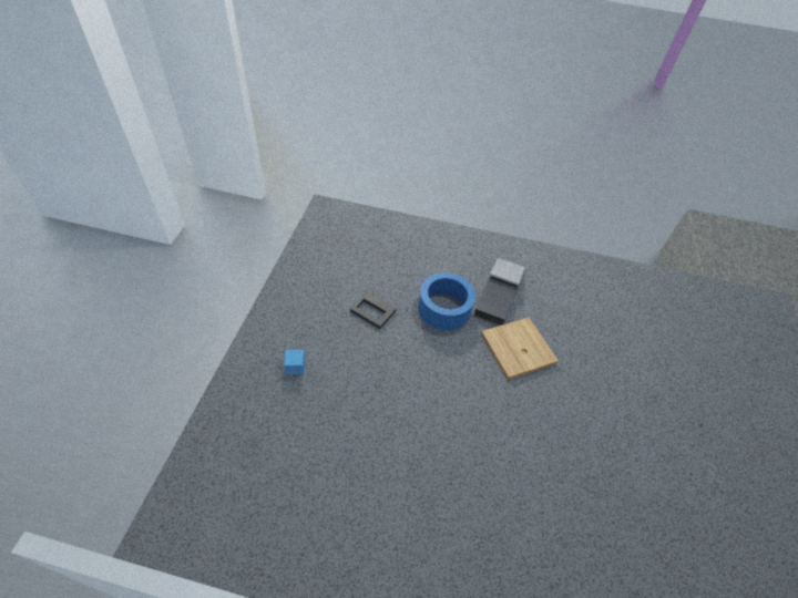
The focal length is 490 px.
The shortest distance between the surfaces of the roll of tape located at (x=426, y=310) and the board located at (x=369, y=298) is 4.3 centimetres.
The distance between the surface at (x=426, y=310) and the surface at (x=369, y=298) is 11.6 centimetres.
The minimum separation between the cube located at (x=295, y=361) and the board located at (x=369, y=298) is 13.1 centimetres.
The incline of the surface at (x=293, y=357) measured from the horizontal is 0 degrees.
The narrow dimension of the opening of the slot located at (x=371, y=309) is 2.6 centimetres.
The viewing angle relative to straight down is 39 degrees.
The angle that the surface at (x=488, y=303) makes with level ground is 0 degrees.
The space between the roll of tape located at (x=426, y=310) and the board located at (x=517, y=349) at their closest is 3.5 centimetres.
